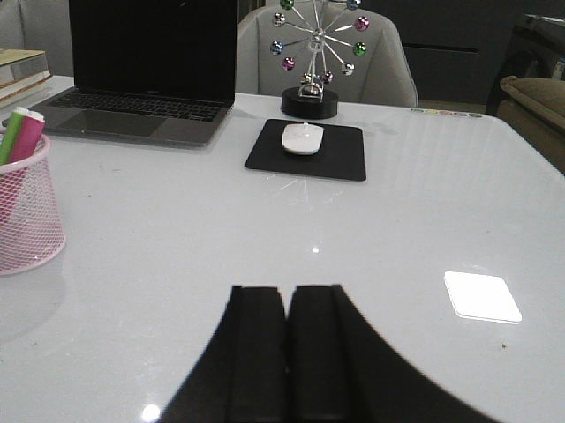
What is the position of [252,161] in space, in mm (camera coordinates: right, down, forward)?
(-38, -54, 593)

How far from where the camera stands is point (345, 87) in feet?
3.30

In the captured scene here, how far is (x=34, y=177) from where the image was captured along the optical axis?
354mm

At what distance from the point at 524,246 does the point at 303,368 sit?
44.9 centimetres

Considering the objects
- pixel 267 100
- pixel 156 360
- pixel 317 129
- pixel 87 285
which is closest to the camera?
pixel 156 360

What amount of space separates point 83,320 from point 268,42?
2.735ft

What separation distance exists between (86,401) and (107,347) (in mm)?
42

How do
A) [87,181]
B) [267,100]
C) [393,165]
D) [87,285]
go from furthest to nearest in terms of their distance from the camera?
[267,100]
[393,165]
[87,181]
[87,285]

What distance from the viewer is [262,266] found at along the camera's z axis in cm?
40.0

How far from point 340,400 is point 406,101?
900mm

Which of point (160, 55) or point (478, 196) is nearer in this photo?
point (478, 196)

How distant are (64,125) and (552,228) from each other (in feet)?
2.16

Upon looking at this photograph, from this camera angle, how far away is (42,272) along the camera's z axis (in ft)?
1.23

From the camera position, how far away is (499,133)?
767mm

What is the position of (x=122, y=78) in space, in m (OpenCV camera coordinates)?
(-0.289, -0.225, 0.804)

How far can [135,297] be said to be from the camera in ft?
1.16

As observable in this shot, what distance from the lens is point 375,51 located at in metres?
0.98

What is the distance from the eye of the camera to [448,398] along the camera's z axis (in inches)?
2.80

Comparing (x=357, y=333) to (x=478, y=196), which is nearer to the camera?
(x=357, y=333)

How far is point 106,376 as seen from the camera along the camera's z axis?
289mm

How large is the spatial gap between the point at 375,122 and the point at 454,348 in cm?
51.4

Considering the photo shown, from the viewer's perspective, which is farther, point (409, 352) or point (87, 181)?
point (87, 181)

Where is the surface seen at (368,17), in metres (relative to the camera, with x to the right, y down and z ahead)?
(0.205, -0.427, 1.012)
